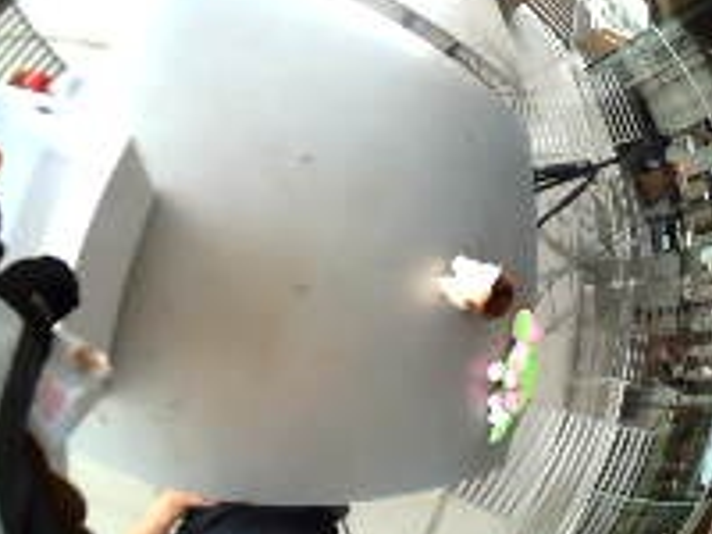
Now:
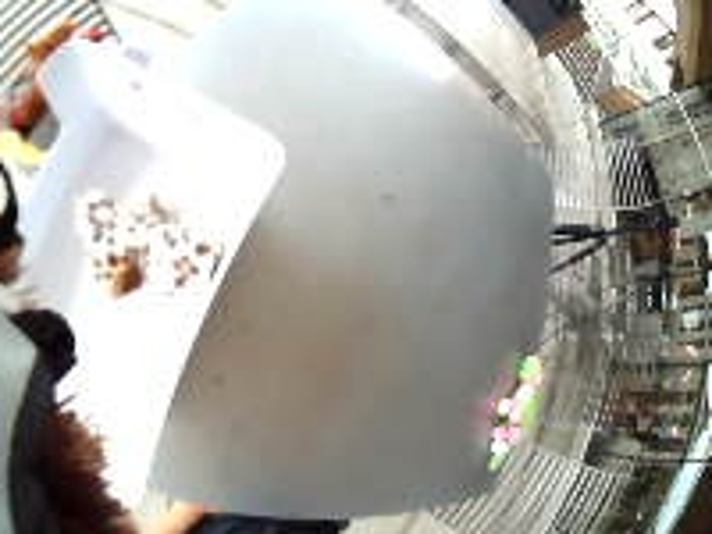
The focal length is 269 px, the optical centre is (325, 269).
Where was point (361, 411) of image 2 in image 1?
[340, 381]
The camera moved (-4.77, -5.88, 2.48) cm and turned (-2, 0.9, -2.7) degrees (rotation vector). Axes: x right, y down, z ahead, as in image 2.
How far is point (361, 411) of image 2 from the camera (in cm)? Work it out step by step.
Same point in image 1: (340, 381)
Lens distortion: too large to triangulate
Depth by eye ≈ 39.6 cm
